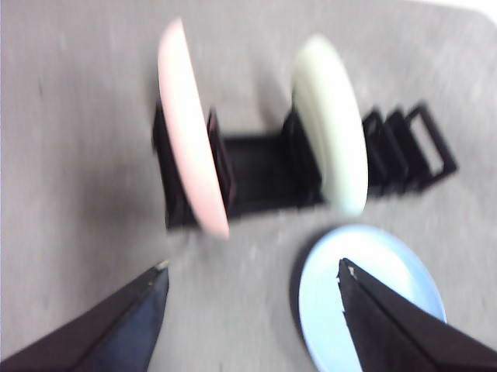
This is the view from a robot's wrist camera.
Down or up: in the picture, where is the blue plate at x=378, y=252 compared with the pink plate at x=185, y=123? down
which way to slide the blue plate at x=378, y=252 so it lines up with the gripper, left or right in the photo? left
Would getting the pink plate at x=185, y=123 to the blue plate at x=378, y=252 involve moving it closer to the camera or farther from the camera? farther
From the gripper, is the pink plate at x=185, y=123 toward the left or right edge of the image? left
